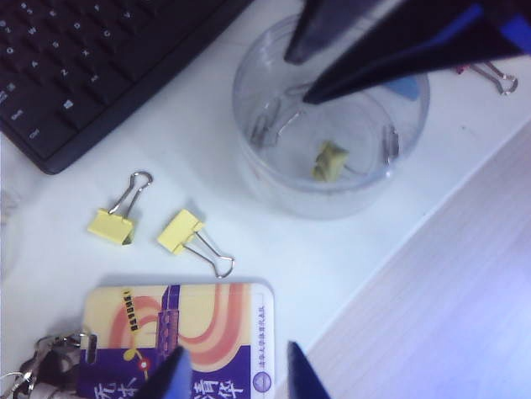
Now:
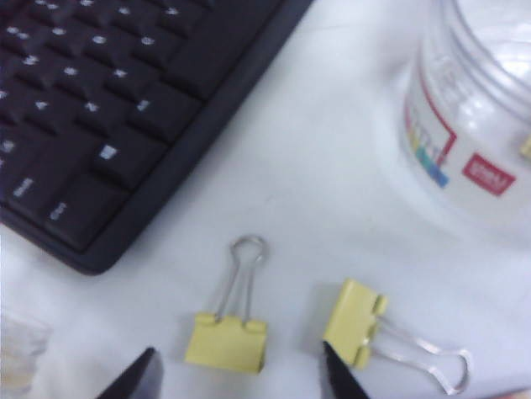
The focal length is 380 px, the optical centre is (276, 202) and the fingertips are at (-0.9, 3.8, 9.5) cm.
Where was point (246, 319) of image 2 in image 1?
[124, 217]
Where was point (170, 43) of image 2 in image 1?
[121, 37]
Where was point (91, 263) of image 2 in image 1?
[49, 168]
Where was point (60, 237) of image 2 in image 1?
[33, 149]
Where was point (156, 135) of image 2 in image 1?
[98, 99]
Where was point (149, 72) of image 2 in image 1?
[103, 55]
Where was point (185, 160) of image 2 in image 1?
[114, 118]
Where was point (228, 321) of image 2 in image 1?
[115, 216]
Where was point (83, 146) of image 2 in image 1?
[55, 97]
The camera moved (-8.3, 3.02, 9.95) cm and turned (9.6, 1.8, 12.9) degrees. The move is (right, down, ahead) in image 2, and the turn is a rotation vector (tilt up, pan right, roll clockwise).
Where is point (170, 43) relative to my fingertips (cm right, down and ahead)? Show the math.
In image 1: (121, 37)
Lens distortion: small
With the camera's turn undone = (121, 37) rotated by (-9.6, -1.8, -12.9) degrees = (90, 144)
Disparity in y = 144 - 43 = 101 px
Pixels from centre = 144 - 202 = -58 px
Depth = (focal length * move down - pixels from centre * move ahead) / disparity = (380 * 3.02 - (-58) * 9.95) / 101 = (1147.6 - (-577.1)) / 101 = 1724.7 / 101 = 17.1 cm
Right of the camera = (x - centre x) * depth / focal length = (170 - 276) * 17.1 / 380 = -4.8 cm
Down from the camera = (y - centre y) * depth / focal length = (43 - 202) * 17.1 / 380 = -7.2 cm
From the fingertips = (right, down, depth) - fingertips = (-4.8, -7.2, 17.1) - (-0.9, 3.8, 9.5) = (-3.9, -11.0, 7.6) cm
Would closing now pinch that exact spot? no
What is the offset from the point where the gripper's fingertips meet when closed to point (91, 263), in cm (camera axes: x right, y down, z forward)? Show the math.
In image 1: (49, 168)
Lens distortion: small
With the camera's turn undone = (49, 168) rotated by (-9.6, -1.8, -12.9) degrees = (35, 286)
Disparity in x = 35 - 91 = -56 px
Pixels from centre = 35 - 276 = -241 px
Depth = (focal length * move right - pixels from centre * move ahead) / disparity = (380 * (-8.3) - (-241) * 9.95) / (-56) = (-3154 - (-2397.95)) / (-56) = -756.05 / (-56) = 13.5 cm
Right of the camera = (x - centre x) * depth / focal length = (91 - 276) * 13.5 / 380 = -6.6 cm
Down from the camera = (y - centre y) * depth / focal length = (263 - 202) * 13.5 / 380 = 2.2 cm
From the fingertips = (right, down, depth) - fingertips = (-6.6, 2.2, 13.5) - (-0.9, 3.8, 9.5) = (-5.7, -1.6, 4.0) cm
Would closing now pinch that exact spot? no
